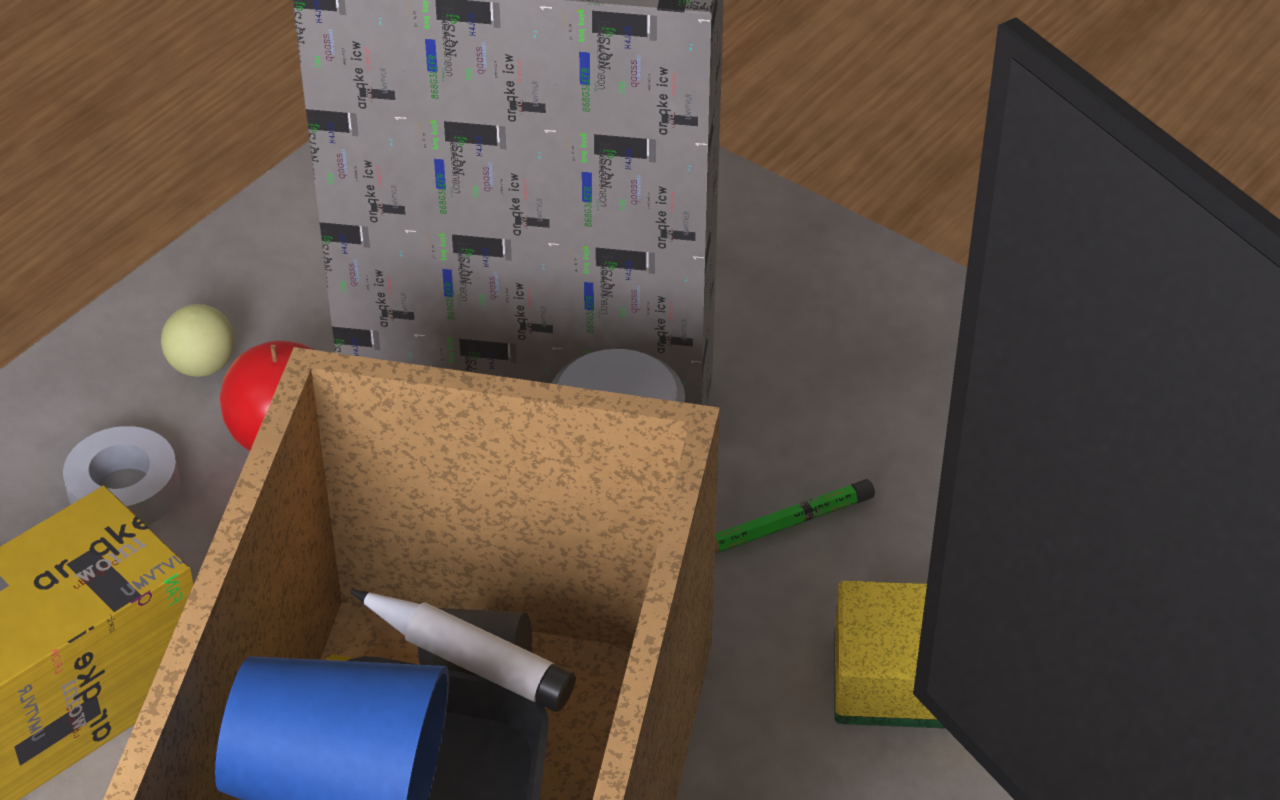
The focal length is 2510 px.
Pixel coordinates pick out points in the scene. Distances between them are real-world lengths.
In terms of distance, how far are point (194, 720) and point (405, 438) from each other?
18.6 centimetres

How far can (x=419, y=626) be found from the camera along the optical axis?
3.590ft

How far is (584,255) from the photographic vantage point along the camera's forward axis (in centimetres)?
125.3

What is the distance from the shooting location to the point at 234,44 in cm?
302.1

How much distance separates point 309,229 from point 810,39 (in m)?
1.638

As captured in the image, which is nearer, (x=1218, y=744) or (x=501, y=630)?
(x=1218, y=744)

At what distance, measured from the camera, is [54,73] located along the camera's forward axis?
298.1 cm

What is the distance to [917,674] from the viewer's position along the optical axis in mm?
1097

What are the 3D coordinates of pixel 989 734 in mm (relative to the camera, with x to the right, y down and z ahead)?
(148, 141, 1062)

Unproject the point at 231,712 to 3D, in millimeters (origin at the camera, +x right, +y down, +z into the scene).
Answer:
(-162, 124, 995)

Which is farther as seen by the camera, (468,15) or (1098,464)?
(468,15)

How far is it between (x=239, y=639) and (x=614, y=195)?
288mm

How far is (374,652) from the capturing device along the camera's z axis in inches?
49.20

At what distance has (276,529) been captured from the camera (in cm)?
113.4

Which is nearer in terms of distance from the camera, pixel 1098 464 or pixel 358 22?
pixel 1098 464

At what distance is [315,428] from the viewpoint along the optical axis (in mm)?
1176

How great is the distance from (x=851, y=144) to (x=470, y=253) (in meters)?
1.676
